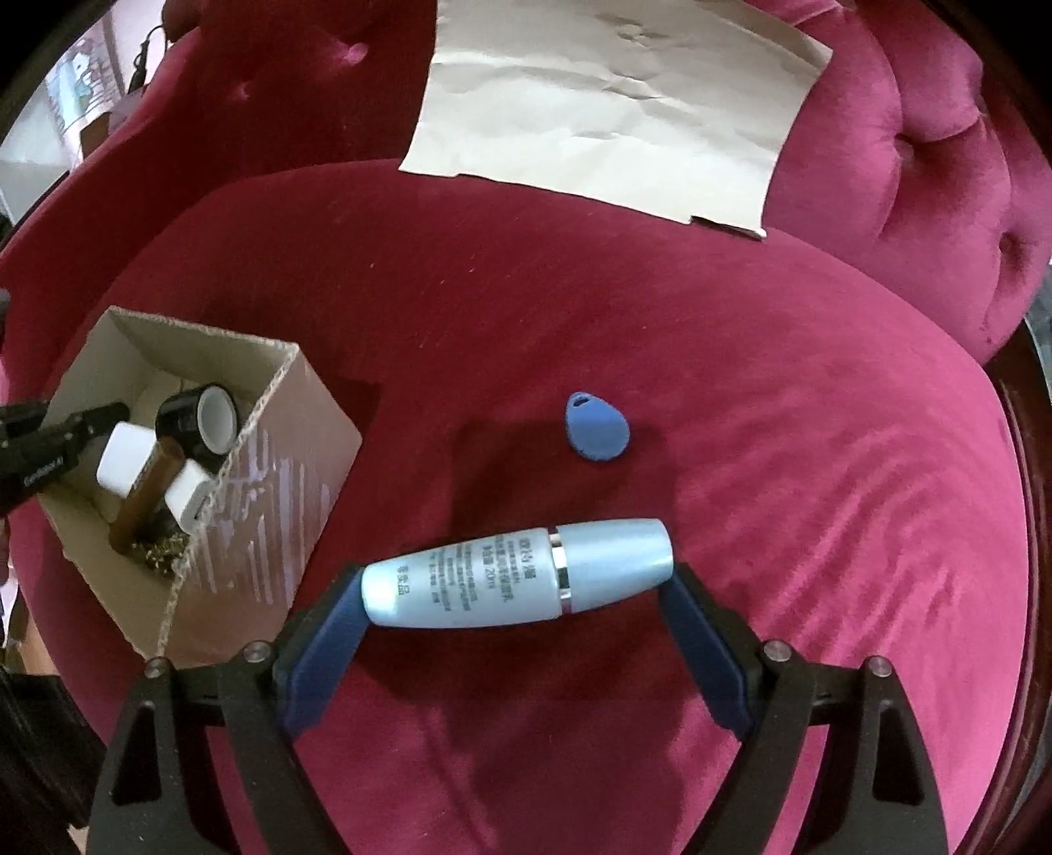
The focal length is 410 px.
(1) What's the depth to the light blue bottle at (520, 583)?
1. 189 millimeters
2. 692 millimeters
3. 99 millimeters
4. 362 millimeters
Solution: 3
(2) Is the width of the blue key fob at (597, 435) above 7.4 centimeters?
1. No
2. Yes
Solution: 1
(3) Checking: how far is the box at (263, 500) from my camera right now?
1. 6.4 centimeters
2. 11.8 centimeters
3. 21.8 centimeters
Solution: 2
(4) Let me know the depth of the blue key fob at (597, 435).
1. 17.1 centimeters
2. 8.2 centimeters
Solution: 1
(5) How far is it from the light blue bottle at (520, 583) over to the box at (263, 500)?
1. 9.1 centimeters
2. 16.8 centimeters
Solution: 1
